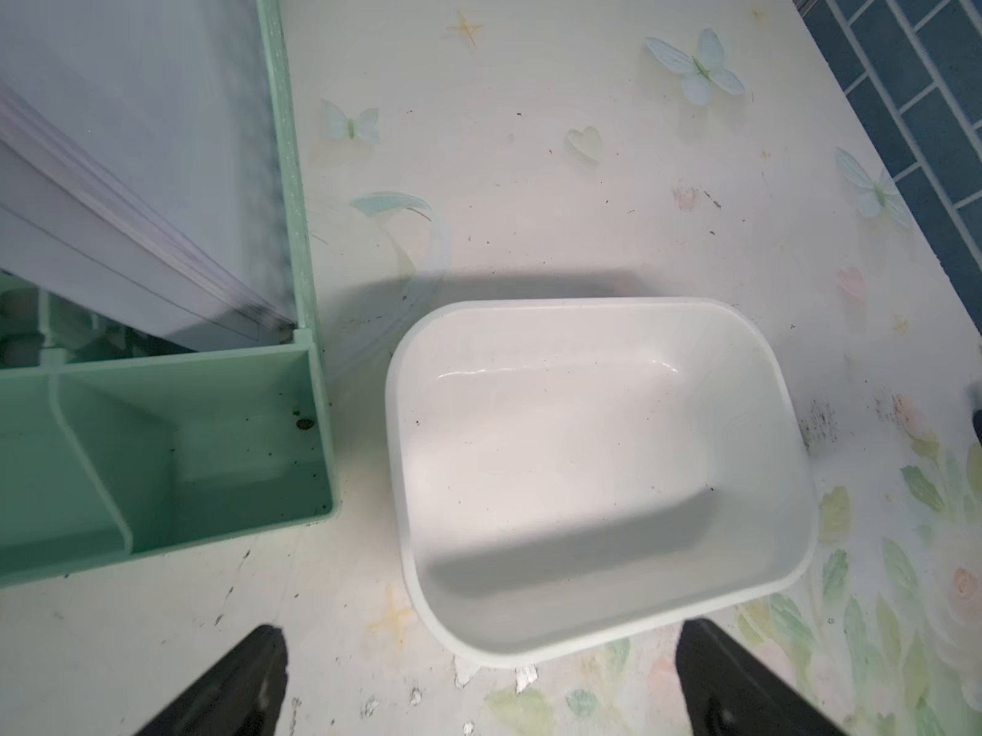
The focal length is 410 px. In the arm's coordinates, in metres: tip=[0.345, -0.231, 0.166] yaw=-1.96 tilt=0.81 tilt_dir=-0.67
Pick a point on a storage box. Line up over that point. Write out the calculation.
Storage box: pixel (577, 458)
Spot straight below the gripper: (426, 579)
Offset right in the picture ~ 0.109 m
Offset up in the picture ~ 0.061 m
Picture right, in the arm's axes = (cos(yaw), sin(yaw)) = (cos(-1.96), sin(-1.96)) = (-0.379, -0.925)
Picture up, in the arm's axes = (-sin(yaw), cos(yaw)) = (0.925, -0.379)
Move = offset right * picture right + offset up * picture up = 0.109 * (-0.379, -0.925) + 0.061 * (0.925, -0.379) = (0.015, -0.124) m
Goal = tip + move = (0.345, -0.231) + (0.015, -0.124) = (0.360, -0.355) m
Length of the move = sqrt(0.015**2 + (-0.124)**2) = 0.125 m
Lined up to begin with (within 0.02 m)? 0.125 >= 0.02, so no
